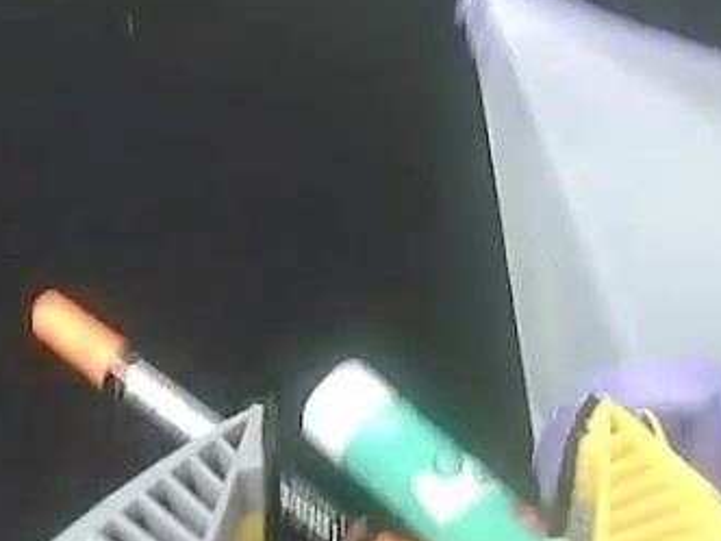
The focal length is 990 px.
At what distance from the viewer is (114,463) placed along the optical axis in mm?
231

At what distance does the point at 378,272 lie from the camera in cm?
28.2

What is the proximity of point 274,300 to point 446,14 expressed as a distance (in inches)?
6.32

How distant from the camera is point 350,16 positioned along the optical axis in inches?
14.58

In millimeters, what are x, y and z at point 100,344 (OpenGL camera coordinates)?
(-64, -18, -243)

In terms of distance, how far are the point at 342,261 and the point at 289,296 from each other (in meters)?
0.020

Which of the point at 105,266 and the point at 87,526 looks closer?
the point at 87,526

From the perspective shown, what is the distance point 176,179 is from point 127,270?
0.039 metres

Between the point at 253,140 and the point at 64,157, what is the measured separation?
2.27 inches

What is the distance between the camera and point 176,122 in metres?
0.318

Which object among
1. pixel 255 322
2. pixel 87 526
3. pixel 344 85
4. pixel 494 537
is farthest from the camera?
pixel 344 85

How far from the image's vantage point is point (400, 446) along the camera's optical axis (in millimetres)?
223

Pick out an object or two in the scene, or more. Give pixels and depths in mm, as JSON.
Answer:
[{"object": "green glue stick", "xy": [435, 485], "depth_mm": 218}]

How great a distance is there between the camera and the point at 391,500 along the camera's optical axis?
0.222m

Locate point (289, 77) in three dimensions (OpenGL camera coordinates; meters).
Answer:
(-0.024, 0.066, -0.341)

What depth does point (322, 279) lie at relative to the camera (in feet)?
0.911

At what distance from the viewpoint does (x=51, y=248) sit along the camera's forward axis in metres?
0.276

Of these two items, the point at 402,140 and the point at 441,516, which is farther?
the point at 402,140
